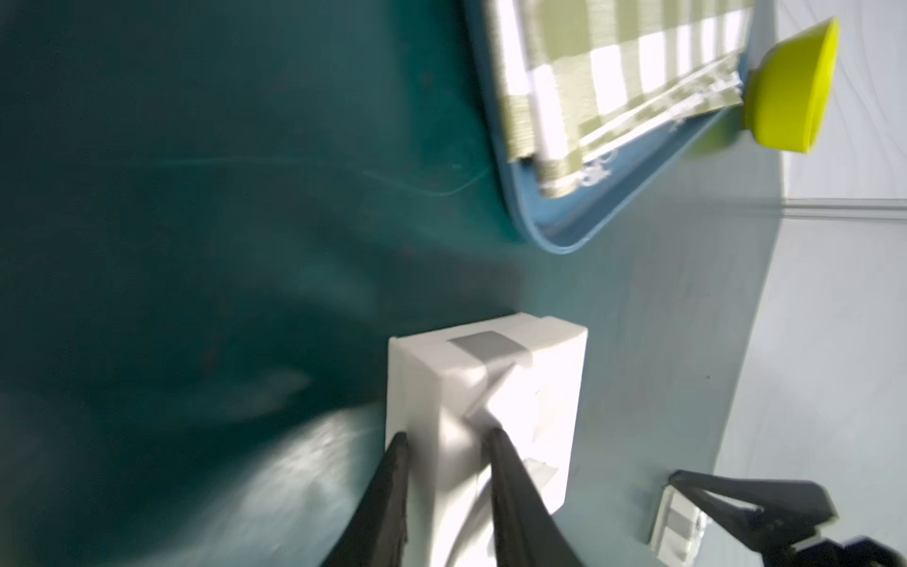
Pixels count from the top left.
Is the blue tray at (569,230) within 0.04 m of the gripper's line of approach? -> no
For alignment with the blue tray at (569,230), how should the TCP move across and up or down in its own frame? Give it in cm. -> 5.7 cm right / 3.8 cm up
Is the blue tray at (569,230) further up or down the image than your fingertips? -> up
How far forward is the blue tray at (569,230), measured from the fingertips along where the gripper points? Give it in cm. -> about 7.9 cm
